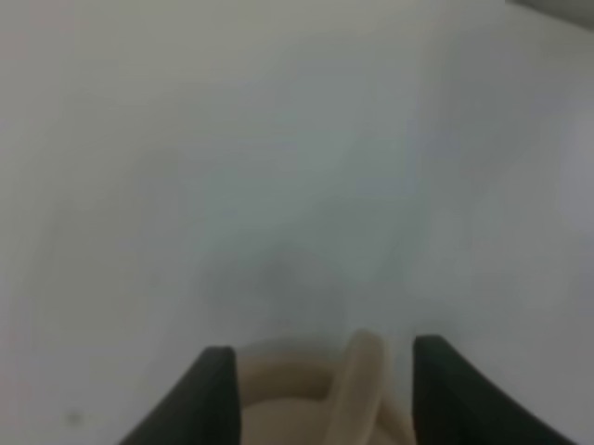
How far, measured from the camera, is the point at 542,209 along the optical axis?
0.231 meters

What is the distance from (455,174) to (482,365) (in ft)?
0.253

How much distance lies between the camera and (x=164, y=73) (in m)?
0.229

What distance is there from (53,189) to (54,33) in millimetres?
63

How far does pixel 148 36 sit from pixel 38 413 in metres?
0.154

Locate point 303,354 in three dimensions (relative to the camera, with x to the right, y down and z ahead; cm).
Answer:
(0.2, 5.1, 22.1)

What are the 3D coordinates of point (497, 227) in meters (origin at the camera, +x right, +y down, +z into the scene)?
(0.080, 0.002, 0.230)

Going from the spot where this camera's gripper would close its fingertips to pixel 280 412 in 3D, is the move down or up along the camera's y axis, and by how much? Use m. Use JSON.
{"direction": "down", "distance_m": 0.041}

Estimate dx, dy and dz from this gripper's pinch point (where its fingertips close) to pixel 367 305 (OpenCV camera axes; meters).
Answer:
(0.025, 0.003, 0.106)

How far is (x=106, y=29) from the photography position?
0.229 m

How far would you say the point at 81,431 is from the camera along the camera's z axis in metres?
0.218

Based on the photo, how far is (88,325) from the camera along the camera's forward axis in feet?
0.729

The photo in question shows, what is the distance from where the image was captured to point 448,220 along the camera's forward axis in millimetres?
230

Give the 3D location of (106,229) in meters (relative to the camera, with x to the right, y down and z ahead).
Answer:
(-0.076, 0.002, 0.224)

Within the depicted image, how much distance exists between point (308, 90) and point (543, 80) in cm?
9.6

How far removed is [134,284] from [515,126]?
0.166 m

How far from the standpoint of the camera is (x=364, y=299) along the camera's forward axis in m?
0.226

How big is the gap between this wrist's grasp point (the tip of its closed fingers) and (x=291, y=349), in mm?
104

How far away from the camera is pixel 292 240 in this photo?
0.227 m

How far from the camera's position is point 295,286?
0.741ft

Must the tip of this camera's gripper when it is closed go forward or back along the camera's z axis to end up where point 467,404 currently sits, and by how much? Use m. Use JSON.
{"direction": "back", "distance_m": 0.032}

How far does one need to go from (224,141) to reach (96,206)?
5.7 centimetres
